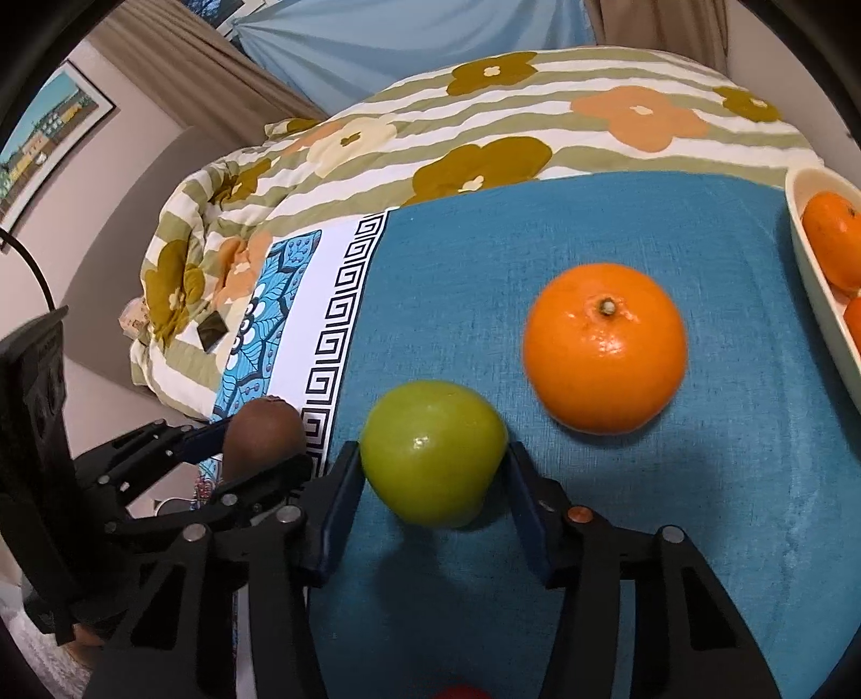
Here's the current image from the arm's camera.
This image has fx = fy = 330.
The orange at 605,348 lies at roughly 8 cm from the camera.
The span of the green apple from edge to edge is 5 cm.
